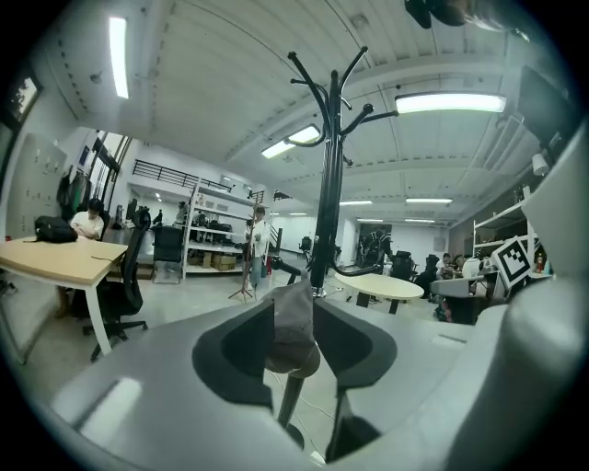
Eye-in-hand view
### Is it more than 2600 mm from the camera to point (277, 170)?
yes

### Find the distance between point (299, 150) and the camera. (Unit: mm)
It's 2570 mm away.

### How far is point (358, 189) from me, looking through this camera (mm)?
Roughly 3935 mm from the viewpoint.

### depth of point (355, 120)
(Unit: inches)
Point (355, 120) sits about 9.4 in away.

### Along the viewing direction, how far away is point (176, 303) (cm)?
Point (176, 303) sits about 142.3 cm away.

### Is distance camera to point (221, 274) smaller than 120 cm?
no

